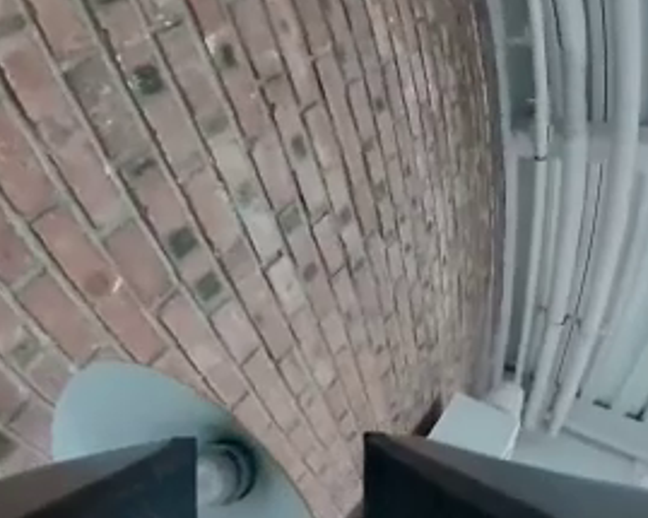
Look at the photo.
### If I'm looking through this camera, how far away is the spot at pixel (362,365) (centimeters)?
87 centimeters

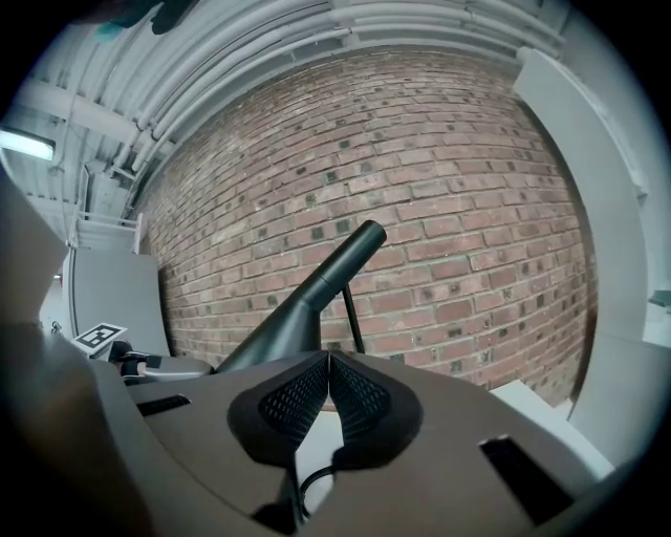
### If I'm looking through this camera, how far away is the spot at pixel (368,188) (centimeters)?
44 centimeters

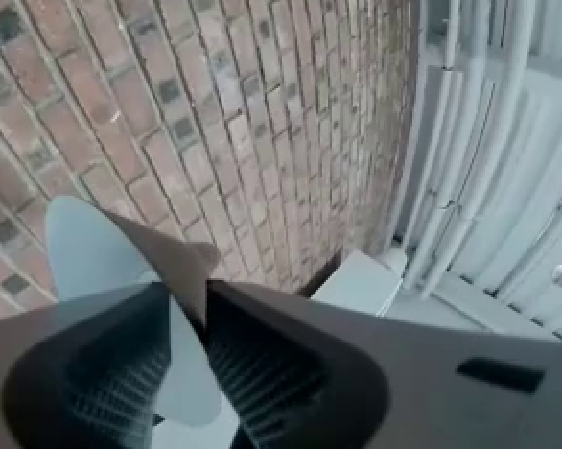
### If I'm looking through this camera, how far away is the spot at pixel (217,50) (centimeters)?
44 centimeters

